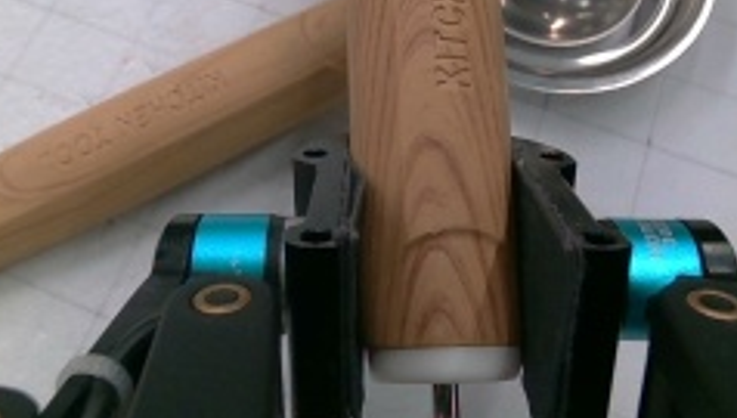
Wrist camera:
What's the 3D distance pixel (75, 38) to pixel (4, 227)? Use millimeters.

52

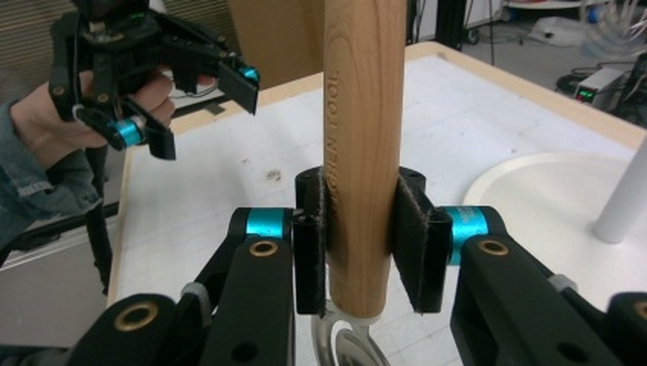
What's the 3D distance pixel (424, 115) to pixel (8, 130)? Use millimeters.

429

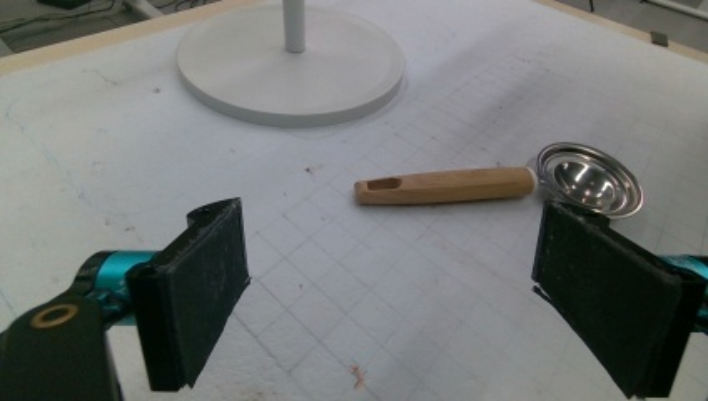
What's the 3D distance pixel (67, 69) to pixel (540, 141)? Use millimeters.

403

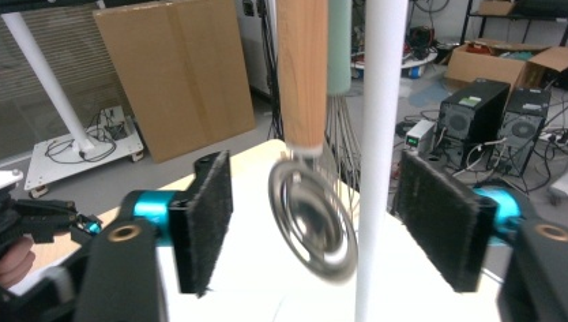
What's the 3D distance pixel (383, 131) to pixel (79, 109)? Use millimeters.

2528

